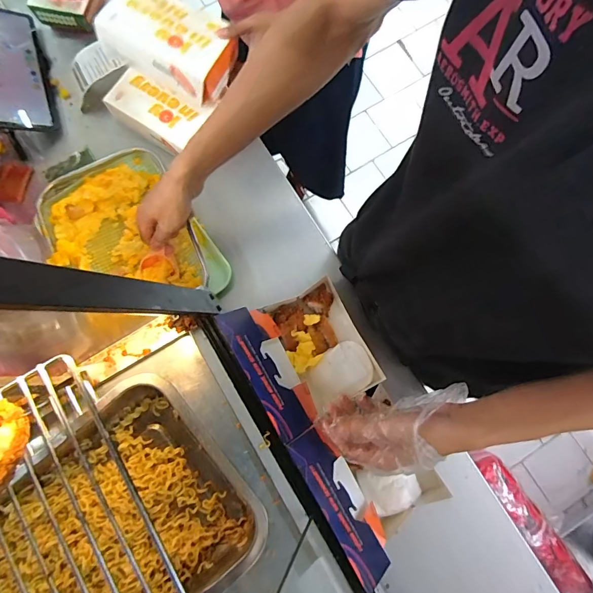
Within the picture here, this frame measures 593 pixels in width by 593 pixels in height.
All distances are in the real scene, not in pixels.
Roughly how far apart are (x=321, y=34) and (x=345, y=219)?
4.182 feet

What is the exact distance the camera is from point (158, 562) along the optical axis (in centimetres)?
40.1

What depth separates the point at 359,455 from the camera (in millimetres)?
452

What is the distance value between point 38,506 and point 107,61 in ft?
2.267

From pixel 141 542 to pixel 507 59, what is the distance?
0.501 meters

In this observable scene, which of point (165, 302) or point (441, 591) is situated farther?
point (441, 591)

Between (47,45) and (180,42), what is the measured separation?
1.340 ft

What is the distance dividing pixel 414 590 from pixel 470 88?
64.4 cm

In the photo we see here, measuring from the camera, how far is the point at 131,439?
43.0 centimetres

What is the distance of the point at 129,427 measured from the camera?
43.1cm

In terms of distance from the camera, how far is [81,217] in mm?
666

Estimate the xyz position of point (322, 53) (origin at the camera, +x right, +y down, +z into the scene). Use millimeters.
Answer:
(27, -253, 414)

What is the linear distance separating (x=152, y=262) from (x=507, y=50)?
541 millimetres

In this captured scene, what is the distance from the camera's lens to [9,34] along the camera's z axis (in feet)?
2.480

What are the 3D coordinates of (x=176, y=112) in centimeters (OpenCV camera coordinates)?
(-19.9, -30.4, 65.9)

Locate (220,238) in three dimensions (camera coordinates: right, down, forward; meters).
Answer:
(-0.154, -0.116, 0.804)

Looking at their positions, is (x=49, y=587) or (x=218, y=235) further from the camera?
(x=218, y=235)

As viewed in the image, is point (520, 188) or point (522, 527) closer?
point (520, 188)

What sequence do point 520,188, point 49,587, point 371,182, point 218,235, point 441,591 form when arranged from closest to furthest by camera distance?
1. point 520,188
2. point 49,587
3. point 441,591
4. point 218,235
5. point 371,182

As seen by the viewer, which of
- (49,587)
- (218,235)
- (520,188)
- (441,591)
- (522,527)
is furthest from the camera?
(522,527)

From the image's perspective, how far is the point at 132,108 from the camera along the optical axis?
668 mm

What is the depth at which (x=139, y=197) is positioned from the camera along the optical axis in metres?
0.680

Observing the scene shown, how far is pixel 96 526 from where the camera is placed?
0.401 meters
